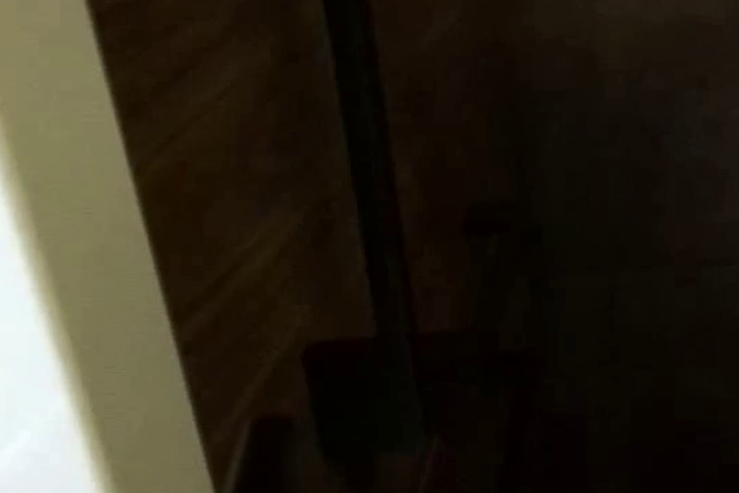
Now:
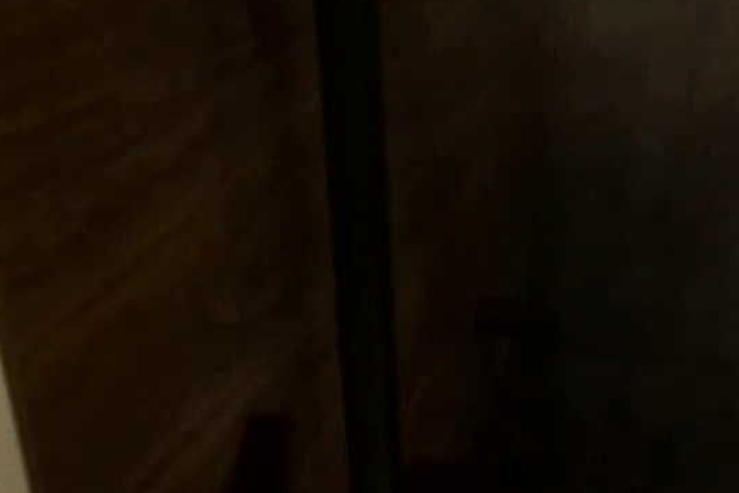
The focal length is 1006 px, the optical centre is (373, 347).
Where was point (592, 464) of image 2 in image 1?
[588, 372]
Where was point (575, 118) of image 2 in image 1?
[539, 42]
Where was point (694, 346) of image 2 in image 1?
[673, 249]
